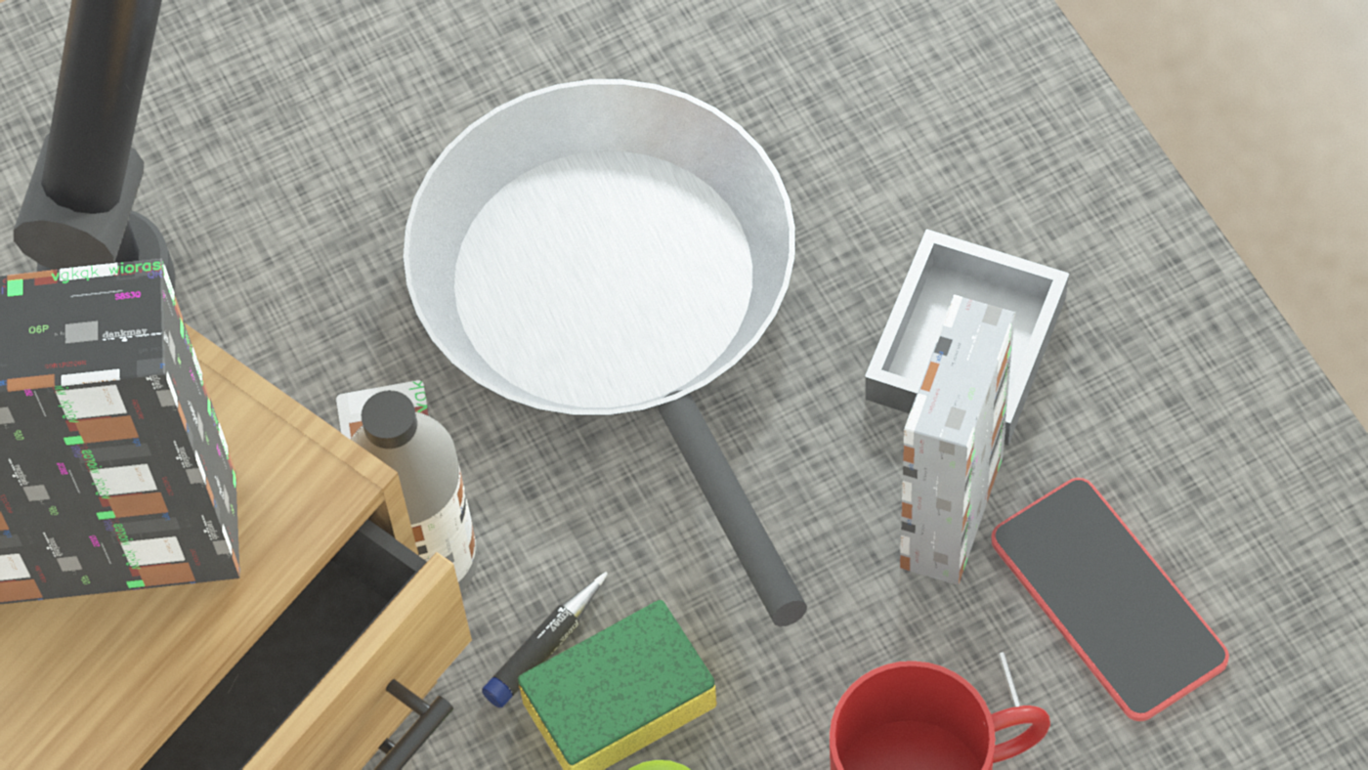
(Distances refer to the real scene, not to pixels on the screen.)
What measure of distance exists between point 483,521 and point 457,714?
12.6 centimetres

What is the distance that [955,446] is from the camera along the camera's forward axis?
5.997 feet

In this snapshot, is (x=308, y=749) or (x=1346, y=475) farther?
(x=1346, y=475)

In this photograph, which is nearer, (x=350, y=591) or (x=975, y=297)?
(x=350, y=591)

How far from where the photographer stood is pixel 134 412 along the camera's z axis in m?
1.57

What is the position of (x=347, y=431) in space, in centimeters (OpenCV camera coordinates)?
(-20.5, 2.8, 204.5)

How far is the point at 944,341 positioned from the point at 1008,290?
224 mm

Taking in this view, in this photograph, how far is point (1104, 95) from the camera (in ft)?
7.02

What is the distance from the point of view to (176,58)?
2.19 m

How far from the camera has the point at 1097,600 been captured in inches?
77.20

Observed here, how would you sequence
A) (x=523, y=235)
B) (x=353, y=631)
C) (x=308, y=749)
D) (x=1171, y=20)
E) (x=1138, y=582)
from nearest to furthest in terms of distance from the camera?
(x=308, y=749) → (x=353, y=631) → (x=1138, y=582) → (x=523, y=235) → (x=1171, y=20)

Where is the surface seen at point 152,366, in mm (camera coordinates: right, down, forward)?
(-245, -8, 1545)

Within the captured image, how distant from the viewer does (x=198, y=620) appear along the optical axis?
1725 mm

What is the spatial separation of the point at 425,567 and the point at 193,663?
0.13 meters

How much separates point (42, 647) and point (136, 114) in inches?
13.36

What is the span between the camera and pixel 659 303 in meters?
2.08

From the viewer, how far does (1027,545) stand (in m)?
1.98

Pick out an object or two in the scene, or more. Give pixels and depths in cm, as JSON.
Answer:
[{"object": "pan", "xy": [610, 269], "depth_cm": 208.9}]
